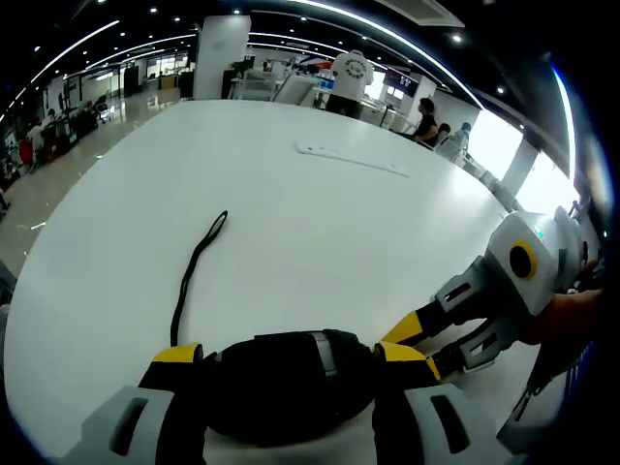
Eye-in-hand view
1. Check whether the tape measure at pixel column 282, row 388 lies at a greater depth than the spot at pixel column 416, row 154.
no
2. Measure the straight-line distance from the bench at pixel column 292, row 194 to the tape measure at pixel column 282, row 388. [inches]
approximately 9.6 in
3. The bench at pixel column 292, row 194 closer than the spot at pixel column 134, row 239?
no
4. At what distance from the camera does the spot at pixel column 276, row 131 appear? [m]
approximately 0.450 m
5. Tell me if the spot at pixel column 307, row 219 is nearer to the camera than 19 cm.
no
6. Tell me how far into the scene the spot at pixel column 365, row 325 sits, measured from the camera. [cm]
approximately 17.0 cm
